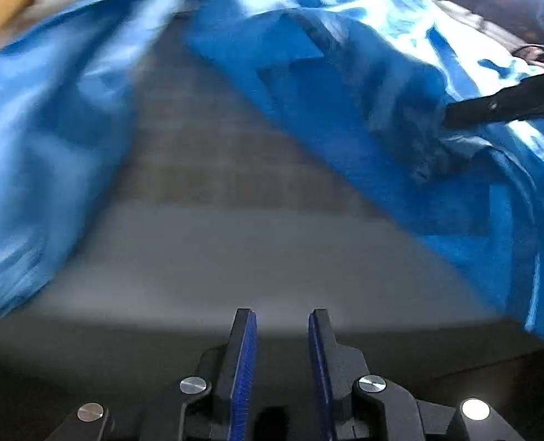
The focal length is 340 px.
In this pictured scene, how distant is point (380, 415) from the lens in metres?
0.066

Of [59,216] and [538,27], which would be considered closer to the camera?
[59,216]

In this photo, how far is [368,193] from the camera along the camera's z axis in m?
0.262

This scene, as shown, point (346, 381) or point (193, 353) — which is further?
point (193, 353)

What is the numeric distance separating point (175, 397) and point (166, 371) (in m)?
0.113

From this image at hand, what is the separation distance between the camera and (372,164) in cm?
26.0

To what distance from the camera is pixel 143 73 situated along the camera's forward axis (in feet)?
1.008

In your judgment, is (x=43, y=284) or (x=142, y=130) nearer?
(x=43, y=284)

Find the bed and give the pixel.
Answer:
[189, 253]

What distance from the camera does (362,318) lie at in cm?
20.3

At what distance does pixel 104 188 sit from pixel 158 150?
0.178 feet

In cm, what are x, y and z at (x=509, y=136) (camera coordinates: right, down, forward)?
(17.4, -6.3, 20.1)

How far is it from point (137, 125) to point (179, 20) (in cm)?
21.7

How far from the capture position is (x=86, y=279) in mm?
187

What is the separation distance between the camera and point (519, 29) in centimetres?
66.4

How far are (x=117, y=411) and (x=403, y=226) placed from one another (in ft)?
0.776

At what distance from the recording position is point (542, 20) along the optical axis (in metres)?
0.616

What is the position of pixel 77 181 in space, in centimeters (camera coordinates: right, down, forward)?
(-12.8, -2.6, 19.6)
